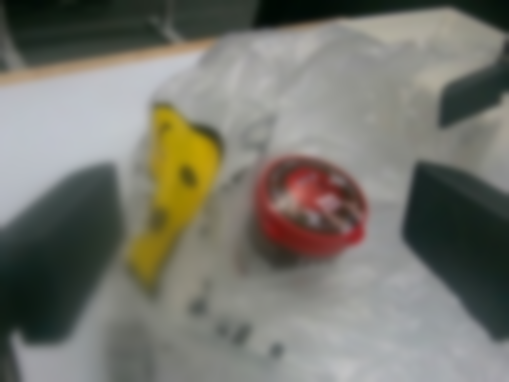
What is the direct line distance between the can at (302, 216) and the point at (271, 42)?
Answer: 12.6 centimeters.
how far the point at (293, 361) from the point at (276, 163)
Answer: 11.0 centimeters.
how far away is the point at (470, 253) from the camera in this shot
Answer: 7.3 centimeters.
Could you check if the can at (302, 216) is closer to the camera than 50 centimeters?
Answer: Yes.
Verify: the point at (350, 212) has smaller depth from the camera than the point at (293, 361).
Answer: No.
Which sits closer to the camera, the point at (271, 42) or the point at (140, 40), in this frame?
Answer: The point at (271, 42).
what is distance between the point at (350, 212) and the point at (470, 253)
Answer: 12.7 centimeters.
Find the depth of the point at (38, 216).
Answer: 6.7 centimeters.
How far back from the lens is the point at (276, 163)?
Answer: 21.3 centimeters.
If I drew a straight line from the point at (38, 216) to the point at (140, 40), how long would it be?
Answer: 193.2 centimeters.
